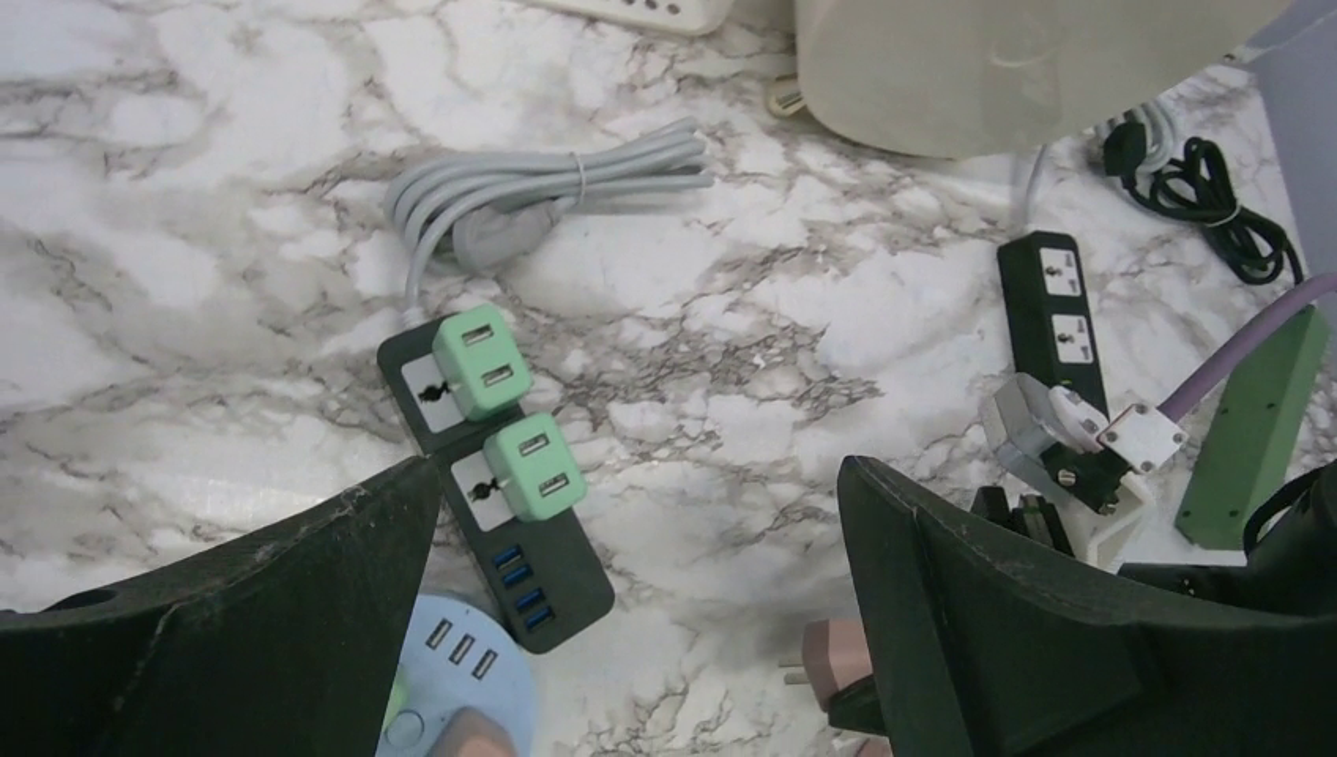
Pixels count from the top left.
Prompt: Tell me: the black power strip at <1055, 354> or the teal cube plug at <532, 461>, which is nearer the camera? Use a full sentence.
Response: When the black power strip at <1055, 354> and the teal cube plug at <532, 461> are compared by distance to the camera, the closer is the teal cube plug.

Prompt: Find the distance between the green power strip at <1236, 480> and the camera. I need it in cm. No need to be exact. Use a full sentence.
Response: Relative to the camera, the green power strip at <1236, 480> sits at a depth of 51 centimetres.

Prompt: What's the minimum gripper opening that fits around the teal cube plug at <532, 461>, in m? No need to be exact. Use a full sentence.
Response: The teal cube plug at <532, 461> is approximately 0.03 metres in width.

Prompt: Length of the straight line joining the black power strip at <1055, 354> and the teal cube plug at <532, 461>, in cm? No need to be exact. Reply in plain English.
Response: Straight-line distance, the black power strip at <1055, 354> to the teal cube plug at <532, 461>: 38 centimetres.

